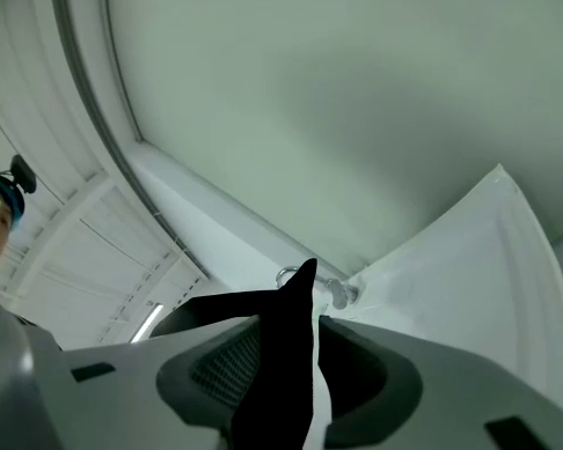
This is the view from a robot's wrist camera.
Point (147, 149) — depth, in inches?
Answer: Approximately 42.1 in.
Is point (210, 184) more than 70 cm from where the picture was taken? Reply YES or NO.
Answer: YES
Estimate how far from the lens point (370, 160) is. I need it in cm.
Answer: Somewhere near 38.6 cm.
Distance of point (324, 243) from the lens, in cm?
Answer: 73.9 cm or so.
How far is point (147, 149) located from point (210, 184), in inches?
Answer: Straight line: 26.4 in.
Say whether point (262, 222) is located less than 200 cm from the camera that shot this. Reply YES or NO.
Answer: YES
